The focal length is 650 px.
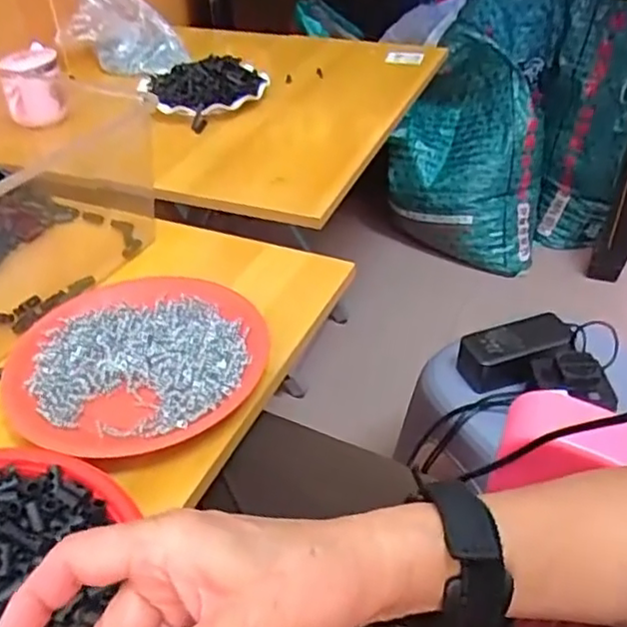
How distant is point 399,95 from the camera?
43.60 inches

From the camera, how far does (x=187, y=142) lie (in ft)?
3.793

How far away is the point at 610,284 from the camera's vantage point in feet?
4.703

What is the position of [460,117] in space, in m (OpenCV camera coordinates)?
(0.322, -0.429, 1.417)

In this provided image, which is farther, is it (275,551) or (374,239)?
(374,239)

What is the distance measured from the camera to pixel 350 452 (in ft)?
1.687

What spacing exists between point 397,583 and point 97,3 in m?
1.025

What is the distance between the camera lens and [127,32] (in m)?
1.039

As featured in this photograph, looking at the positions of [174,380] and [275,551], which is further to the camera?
[174,380]

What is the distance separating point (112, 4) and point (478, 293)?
91.6cm

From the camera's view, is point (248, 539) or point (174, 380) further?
point (174, 380)

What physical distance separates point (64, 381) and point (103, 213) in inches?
10.78

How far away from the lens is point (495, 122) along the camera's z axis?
138.5cm

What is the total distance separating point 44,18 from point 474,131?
867mm

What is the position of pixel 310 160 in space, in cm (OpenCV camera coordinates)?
(-0.7, -28.2, 118.8)

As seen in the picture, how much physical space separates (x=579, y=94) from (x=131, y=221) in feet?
3.515

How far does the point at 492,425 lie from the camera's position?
71.6cm

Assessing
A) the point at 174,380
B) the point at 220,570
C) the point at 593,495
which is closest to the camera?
the point at 220,570

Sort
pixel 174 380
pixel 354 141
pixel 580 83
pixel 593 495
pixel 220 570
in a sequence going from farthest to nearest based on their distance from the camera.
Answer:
pixel 580 83 > pixel 354 141 > pixel 174 380 > pixel 593 495 > pixel 220 570

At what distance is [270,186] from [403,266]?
0.399m

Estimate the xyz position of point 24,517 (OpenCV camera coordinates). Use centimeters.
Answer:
(-17.2, 12.1, 38.2)

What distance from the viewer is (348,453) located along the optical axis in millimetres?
513

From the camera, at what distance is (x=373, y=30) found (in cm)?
154.0
